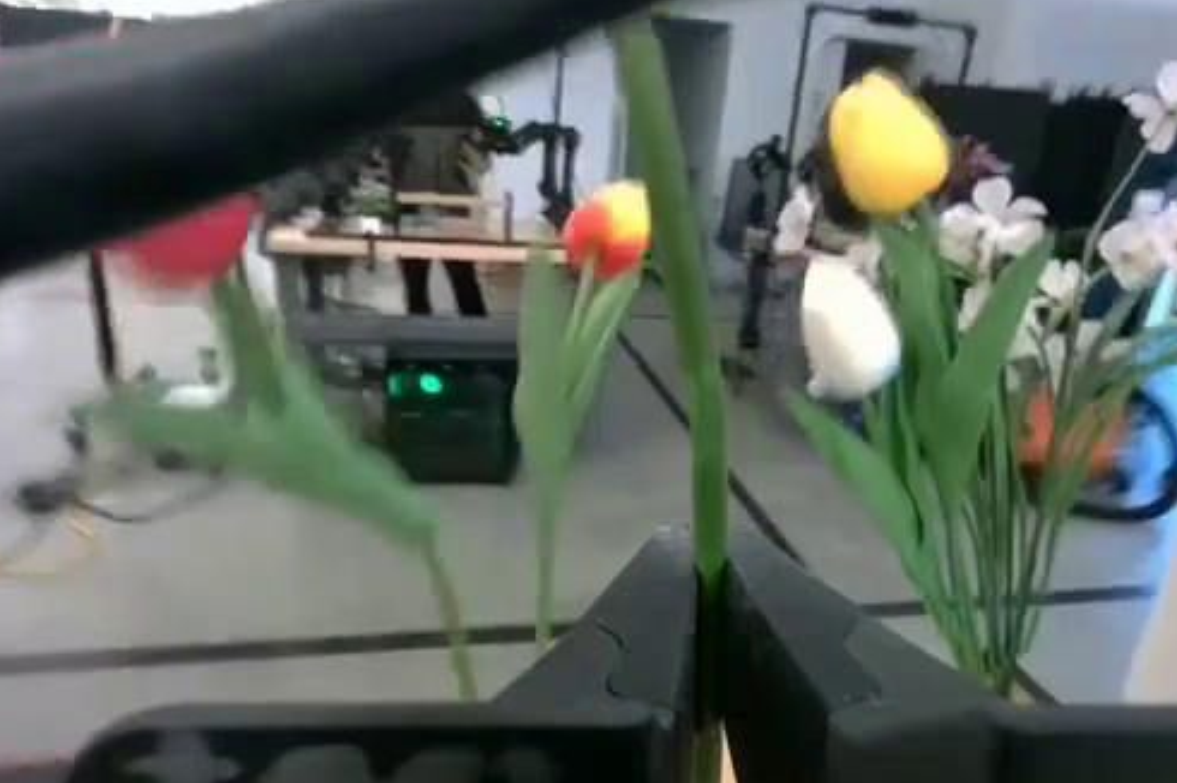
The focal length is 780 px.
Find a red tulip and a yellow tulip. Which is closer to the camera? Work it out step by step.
Red tulip: at (608, 229), depth ≈ 29.1 cm
Yellow tulip: at (889, 150), depth ≈ 25.7 cm
Comparison: 25.7 < 29.1
Answer: yellow tulip
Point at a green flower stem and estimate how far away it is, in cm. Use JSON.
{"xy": [640, 54], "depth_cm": 8.3}
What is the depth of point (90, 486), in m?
2.60
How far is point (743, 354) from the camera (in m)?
4.04
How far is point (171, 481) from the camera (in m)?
2.68
